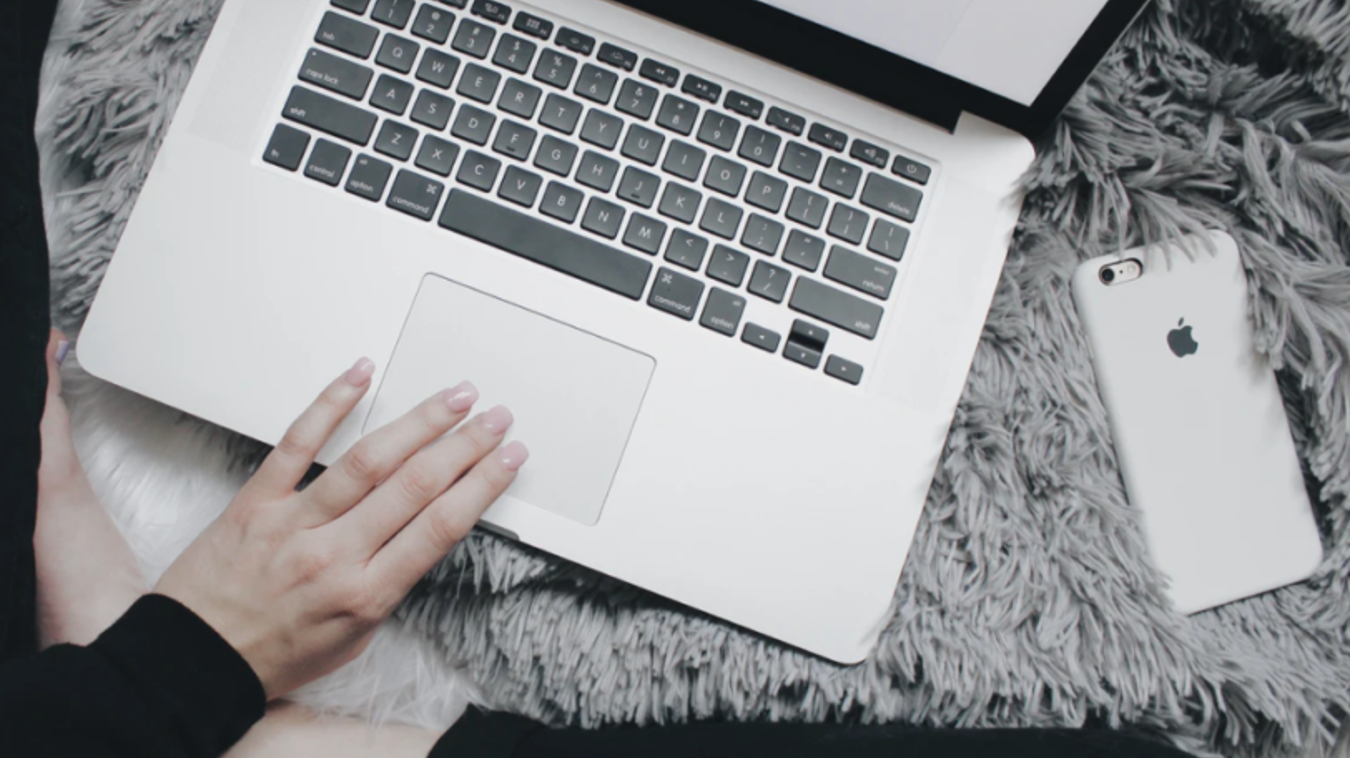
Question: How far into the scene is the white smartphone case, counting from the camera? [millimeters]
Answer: 586 mm from the camera.

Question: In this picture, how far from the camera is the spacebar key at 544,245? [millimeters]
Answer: Roughly 538 mm.

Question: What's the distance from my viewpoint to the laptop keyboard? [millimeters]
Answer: Around 543 mm.

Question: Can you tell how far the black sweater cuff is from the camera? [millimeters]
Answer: Its depth is about 530 mm.

